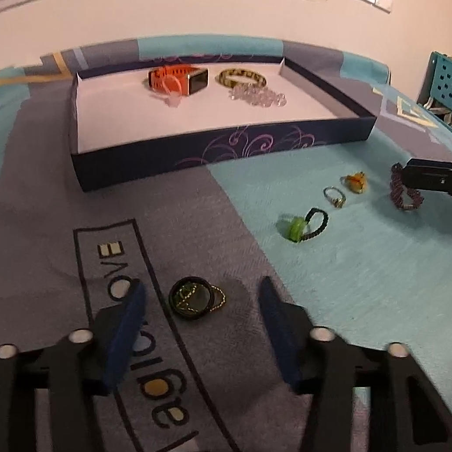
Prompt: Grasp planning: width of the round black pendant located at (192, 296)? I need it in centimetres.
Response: 2.5cm

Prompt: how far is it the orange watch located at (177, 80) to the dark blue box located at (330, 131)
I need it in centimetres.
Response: 16.4cm

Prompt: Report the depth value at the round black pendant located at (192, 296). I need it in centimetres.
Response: 12.7cm

